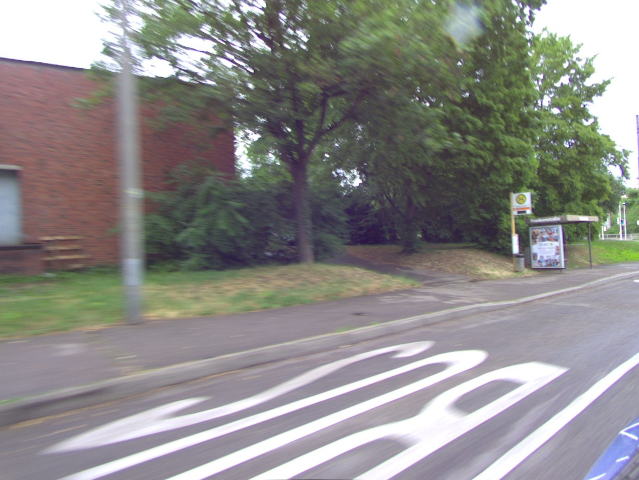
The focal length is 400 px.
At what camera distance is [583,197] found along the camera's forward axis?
23.9 m

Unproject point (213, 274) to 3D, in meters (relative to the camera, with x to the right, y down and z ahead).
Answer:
(-2.87, 0.90, 10.67)

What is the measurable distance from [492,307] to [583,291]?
527 centimetres

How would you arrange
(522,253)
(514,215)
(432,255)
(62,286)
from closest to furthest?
(62,286) → (514,215) → (432,255) → (522,253)

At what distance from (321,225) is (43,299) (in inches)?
388

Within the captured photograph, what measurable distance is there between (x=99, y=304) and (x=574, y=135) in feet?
83.2

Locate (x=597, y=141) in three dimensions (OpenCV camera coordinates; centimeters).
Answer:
(1639, -562, 2353)

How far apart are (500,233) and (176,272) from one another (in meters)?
15.9

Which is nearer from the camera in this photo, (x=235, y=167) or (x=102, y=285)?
(x=102, y=285)

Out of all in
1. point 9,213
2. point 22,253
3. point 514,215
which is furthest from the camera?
point 514,215

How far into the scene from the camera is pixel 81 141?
40.9 ft

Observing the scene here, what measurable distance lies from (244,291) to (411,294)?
4218 millimetres

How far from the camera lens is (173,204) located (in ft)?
42.5

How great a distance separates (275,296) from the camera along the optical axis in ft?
30.3

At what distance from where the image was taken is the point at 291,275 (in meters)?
11.2

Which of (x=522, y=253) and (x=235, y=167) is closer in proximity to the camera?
(x=235, y=167)

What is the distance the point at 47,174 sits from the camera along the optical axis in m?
11.9

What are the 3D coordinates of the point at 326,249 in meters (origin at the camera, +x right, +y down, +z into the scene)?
(0.28, 0.32, 15.03)

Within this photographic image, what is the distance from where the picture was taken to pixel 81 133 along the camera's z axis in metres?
12.5

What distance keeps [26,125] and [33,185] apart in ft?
5.61

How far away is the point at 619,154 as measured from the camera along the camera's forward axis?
21402mm

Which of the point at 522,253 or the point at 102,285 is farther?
the point at 522,253

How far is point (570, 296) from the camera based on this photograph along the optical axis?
35.9ft
